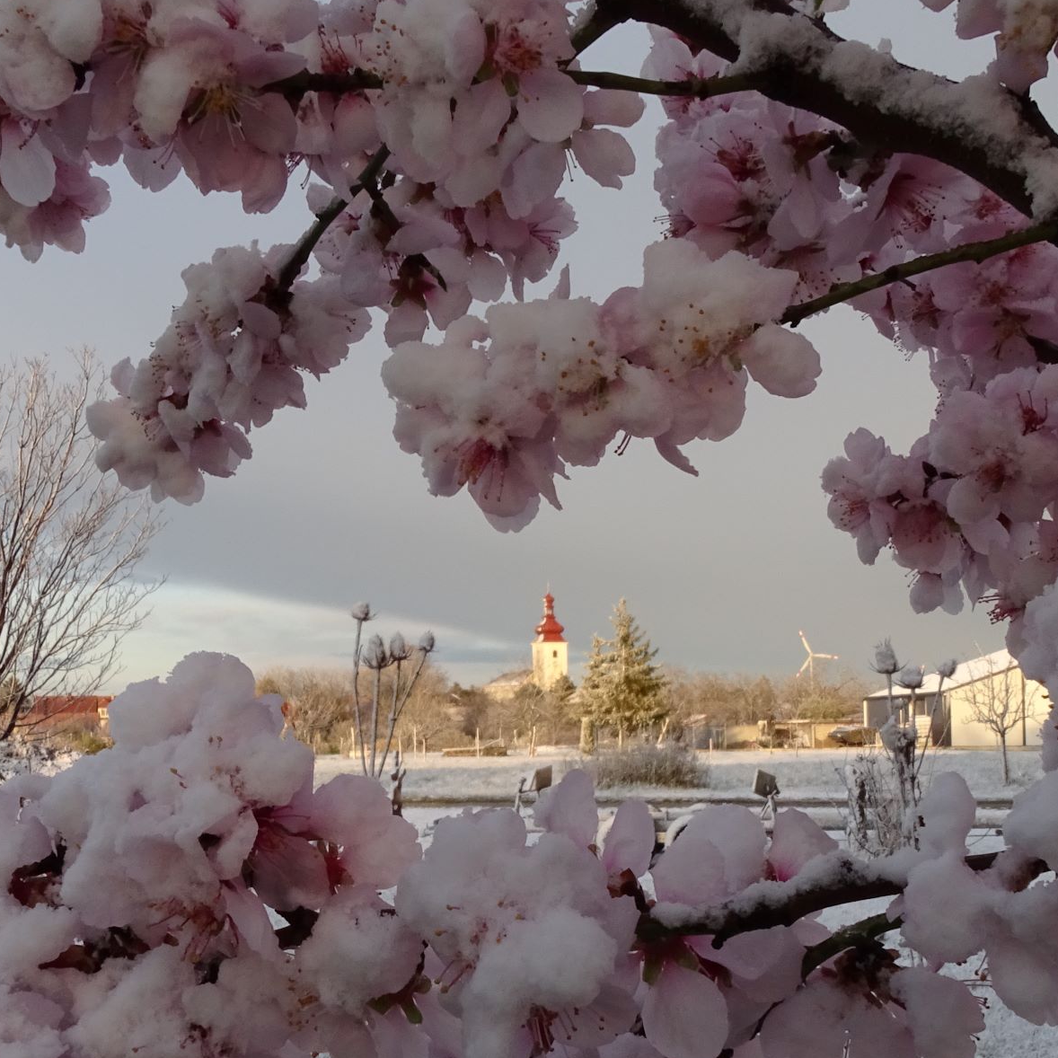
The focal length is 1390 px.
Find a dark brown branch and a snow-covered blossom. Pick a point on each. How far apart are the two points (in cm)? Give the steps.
Dark brown branch: pixel (790, 904), depth ≈ 41.7 cm
Snow-covered blossom: pixel (595, 378), depth ≈ 42.4 cm
Difference in the image plane ≈ 17.0 cm
Depth difference = 42.4 - 41.7 = 0.7 cm
Straight-line distance = sqrt(difference in the image plane^2 + depth difference^2) = sqrt(17.0^2 + 0.7^2) = 17.0 cm
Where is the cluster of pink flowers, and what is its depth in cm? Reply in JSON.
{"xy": [180, 988], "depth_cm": 38.6}
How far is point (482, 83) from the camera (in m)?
0.452
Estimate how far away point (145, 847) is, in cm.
37.1
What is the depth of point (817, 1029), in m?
0.445
